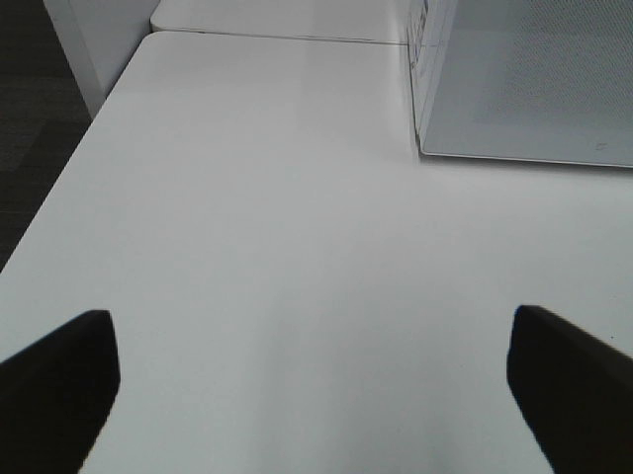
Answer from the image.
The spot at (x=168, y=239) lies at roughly 17.4 inches from the camera.
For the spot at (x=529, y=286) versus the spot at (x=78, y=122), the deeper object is the spot at (x=78, y=122).
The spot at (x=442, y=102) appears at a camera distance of 17.6 inches.
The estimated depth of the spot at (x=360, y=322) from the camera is 15.3 inches.
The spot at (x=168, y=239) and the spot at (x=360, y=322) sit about 7.4 inches from each other.
